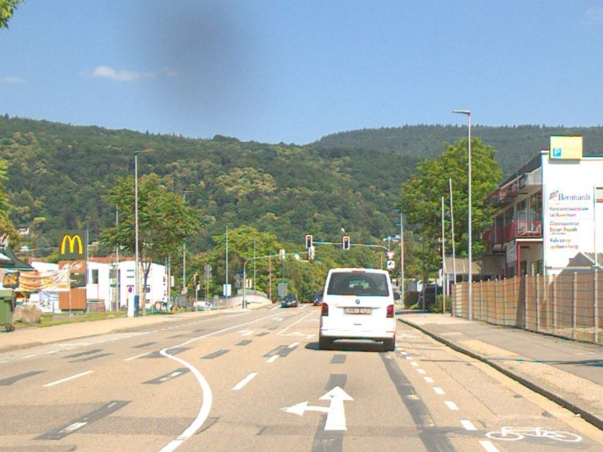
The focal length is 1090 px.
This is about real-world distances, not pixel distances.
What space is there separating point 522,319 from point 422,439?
2467 cm

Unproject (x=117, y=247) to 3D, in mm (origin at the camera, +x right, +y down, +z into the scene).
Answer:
(-11723, 1384, 71246)

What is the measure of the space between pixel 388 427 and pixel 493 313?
1242 inches

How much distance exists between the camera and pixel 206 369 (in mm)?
22128

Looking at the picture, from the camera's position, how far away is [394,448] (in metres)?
11.1

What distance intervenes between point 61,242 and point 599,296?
41683mm

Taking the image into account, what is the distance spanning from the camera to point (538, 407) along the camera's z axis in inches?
588

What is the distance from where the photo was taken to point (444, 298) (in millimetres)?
72488

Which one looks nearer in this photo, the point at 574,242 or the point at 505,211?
the point at 574,242

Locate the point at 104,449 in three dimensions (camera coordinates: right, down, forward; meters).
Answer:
(-1.97, 2.14, 11.10)

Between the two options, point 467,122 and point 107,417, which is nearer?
point 107,417

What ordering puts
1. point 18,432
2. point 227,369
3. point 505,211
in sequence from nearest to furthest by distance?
1. point 18,432
2. point 227,369
3. point 505,211

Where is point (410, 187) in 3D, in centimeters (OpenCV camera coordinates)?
(737, -252, 7364)

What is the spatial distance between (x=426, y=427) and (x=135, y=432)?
3383mm

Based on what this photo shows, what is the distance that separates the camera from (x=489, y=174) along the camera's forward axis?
7310 cm

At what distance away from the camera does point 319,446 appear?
11.3m

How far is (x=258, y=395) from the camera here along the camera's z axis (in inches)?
651

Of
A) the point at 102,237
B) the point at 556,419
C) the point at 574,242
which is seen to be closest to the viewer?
the point at 556,419

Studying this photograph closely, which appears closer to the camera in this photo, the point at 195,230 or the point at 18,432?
the point at 18,432

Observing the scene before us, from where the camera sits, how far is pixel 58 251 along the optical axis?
6192 cm

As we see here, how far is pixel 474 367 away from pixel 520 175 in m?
49.6

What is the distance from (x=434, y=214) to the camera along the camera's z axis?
74.9 m

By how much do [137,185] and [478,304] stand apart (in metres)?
30.5
